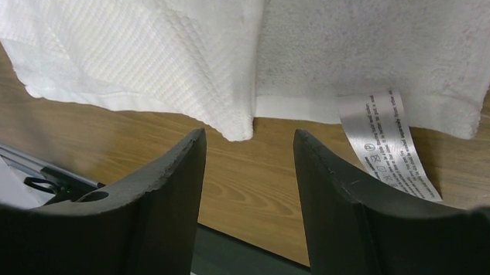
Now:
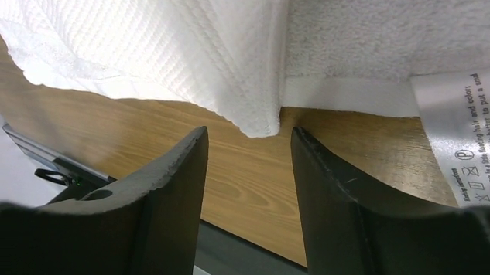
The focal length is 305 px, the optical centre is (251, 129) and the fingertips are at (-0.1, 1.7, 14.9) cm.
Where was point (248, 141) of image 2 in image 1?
[229, 145]
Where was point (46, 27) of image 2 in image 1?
[58, 50]
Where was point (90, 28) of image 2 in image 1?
[101, 53]
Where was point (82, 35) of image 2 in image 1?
[93, 59]
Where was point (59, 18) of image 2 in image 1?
[75, 45]
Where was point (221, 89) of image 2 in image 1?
[208, 103]
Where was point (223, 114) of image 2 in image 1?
[209, 123]
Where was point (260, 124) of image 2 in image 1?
[238, 131]
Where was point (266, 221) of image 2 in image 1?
[244, 214]
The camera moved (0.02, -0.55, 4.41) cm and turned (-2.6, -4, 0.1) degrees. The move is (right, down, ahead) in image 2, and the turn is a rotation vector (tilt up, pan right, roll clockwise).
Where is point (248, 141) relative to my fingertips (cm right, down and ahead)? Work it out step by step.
Match in image 1: (229, 145)
Lens distortion: small
Without the rotation = (229, 145) rotated by (2.6, 4, -0.1) degrees = (250, 131)
Parallax in y = 131 - 141 = -10 px
Pixels from centre = 131 - 129 = 2 px
Depth = (focal length * move down - pixels from centre * move ahead) / parallax = (305 * (-0.55) - 2 * 4.41) / (-10) = (-167.75 - 8.82) / (-10) = -176.57 / (-10) = 17.7 cm
Right of the camera = (x - centre x) * depth / focal length = (248 - 251) * 17.7 / 305 = -0.2 cm
Down from the camera = (y - centre y) * depth / focal length = (141 - 129) * 17.7 / 305 = 0.7 cm
From the fingertips = (right, down, depth) - fingertips = (-0.2, 0.7, 17.7) - (-0.1, 1.7, 14.9) = (-0.1, -1.0, 2.8) cm
Between the fingers? no
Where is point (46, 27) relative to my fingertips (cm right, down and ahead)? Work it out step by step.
Match in image 1: (58, 50)
Lens distortion: small
Without the rotation = (58, 50) rotated by (2.6, 4, -0.1) degrees = (84, 39)
Parallax in x = 84 - 46 = 38 px
Pixels from centre = 84 - 251 = -167 px
Depth = (focal length * move right - pixels from centre * move ahead) / parallax = (305 * 0.02 - (-167) * 4.41) / 38 = (6.1 - (-736.47)) / 38 = 742.57 / 38 = 19.5 cm
Right of the camera ~ -13.4 cm
Down from the camera ~ -6.6 cm
From the fingertips = (right, down, depth) - fingertips = (-13.4, -6.6, 19.5) - (-0.1, 1.7, 14.9) = (-13.3, -8.3, 4.6) cm
Between the fingers? no
